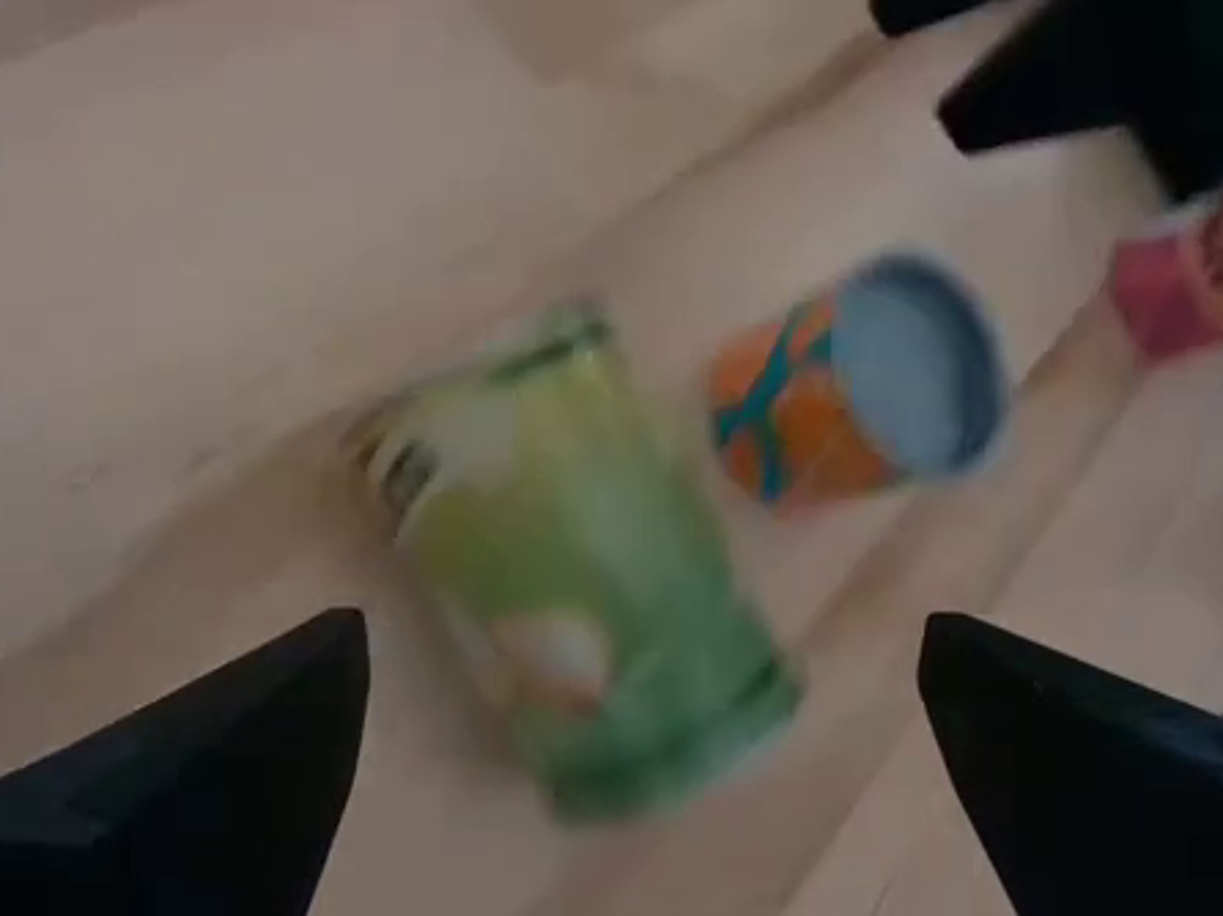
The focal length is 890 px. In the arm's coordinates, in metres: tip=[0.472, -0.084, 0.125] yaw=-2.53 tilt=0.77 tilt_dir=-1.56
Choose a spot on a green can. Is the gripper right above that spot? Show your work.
Green can: pixel (588, 632)
Going straight down, the gripper lands at: (372, 700)
Gap right in the picture ≈ 0.026 m
Gap up in the picture ≈ 0.011 m
Picture right, in the arm's axes = (cos(yaw), sin(yaw)) = (cos(-2.53), sin(-2.53)) = (-0.819, -0.574)
Picture up, in the arm's axes = (-sin(yaw), cos(yaw)) = (0.574, -0.819)
Move = gap right × picture right + gap up × picture up = 0.026 × (-0.819, -0.574) + 0.011 × (0.574, -0.819) = (-0.015, -0.024) m
Goal = tip + move = (0.472, -0.084) + (-0.015, -0.024) = (0.457, -0.108) m
Length of the move = √((-0.015)² + (-0.024)²) = 0.028 m
Lined up (within 0.02 m)? 0.028 ≥ 0.02, so no
